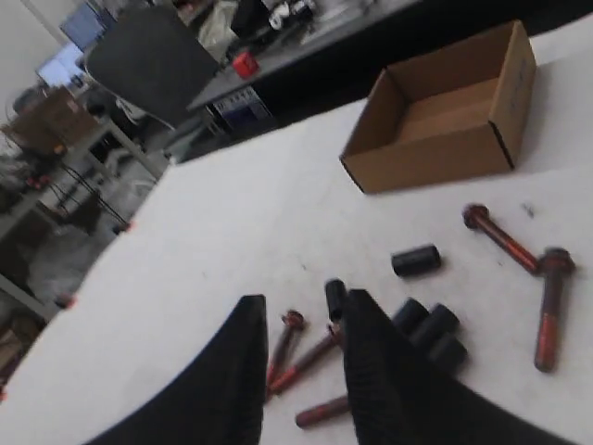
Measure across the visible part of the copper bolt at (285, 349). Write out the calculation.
Physical size ≈ 4.7 cm
Edge pixels: (279, 372), (296, 311)
Size in the image = sqrt((296 - 279)^2 + (372 - 311)^2) = 63 px
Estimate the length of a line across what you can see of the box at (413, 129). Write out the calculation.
Physical size ≈ 16.9 cm
Edge pixels: (341, 156), (531, 88)
Size in the image = sqrt((531 - 341)^2 + (156 - 88)^2) = 202 px
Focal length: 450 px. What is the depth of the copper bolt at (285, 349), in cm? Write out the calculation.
Distance = focal length * physical size / size in the image = 450 * 4.7 / 63 = 33.6 cm
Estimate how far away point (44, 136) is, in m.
2.007
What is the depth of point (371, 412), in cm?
9.3
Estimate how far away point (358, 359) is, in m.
0.104
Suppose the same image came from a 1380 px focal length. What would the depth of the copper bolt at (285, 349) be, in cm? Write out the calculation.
Distance = focal length * physical size / size in the image = 1380 * 4.7 / 63 = 103.0 cm
